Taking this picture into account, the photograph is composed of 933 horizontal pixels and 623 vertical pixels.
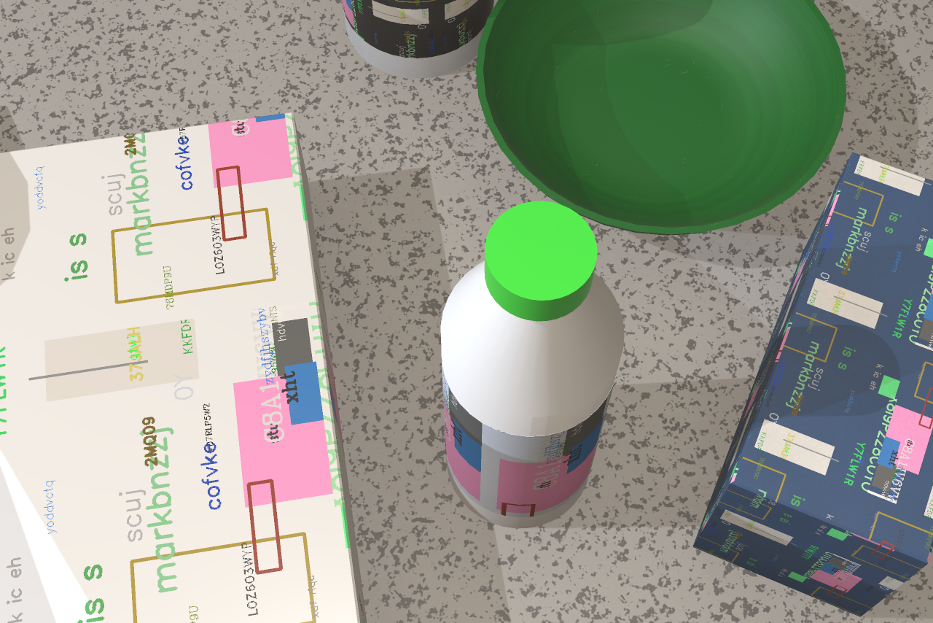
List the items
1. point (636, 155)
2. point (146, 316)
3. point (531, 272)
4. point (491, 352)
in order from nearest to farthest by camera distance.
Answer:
point (531, 272), point (491, 352), point (146, 316), point (636, 155)

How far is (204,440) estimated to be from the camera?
45.0 centimetres

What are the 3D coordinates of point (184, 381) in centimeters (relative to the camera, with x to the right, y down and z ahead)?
(-9.9, 2.4, 45.9)

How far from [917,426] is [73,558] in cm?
28.0

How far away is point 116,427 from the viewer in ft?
1.483

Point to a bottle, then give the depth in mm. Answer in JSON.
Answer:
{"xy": [528, 367], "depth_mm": 371}

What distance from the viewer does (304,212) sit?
488 millimetres

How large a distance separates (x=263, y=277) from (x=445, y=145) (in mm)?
124

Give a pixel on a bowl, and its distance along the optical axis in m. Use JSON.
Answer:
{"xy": [662, 105], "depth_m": 0.567}

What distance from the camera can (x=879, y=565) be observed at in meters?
0.425

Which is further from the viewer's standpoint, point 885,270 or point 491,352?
point 885,270

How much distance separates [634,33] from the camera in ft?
1.910

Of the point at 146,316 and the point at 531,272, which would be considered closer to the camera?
the point at 531,272

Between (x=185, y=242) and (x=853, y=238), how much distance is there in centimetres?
24.0

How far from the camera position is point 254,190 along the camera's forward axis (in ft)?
1.615

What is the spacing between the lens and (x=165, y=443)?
0.449 metres

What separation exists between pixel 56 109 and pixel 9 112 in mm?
21

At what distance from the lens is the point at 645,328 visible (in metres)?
0.527

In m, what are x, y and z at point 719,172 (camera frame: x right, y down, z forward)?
(0.107, -0.059, 0.553)
